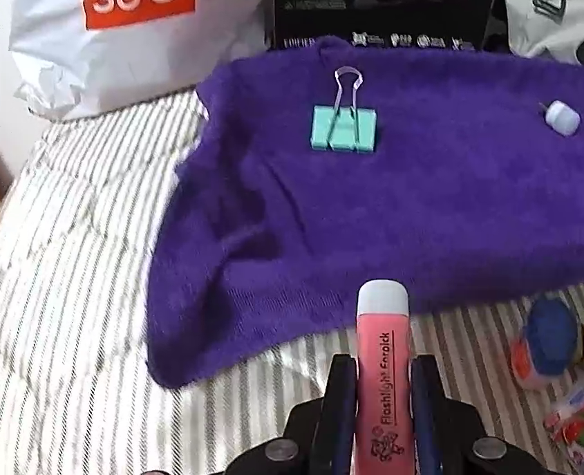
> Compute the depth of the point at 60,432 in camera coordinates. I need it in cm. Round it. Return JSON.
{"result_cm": 17}
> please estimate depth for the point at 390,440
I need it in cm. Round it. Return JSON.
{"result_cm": 10}
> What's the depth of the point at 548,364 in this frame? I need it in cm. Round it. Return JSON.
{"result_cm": 14}
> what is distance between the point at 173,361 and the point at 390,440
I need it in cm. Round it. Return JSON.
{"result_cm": 10}
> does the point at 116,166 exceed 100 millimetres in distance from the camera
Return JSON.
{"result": true}
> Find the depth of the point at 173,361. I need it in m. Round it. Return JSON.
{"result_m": 0.16}
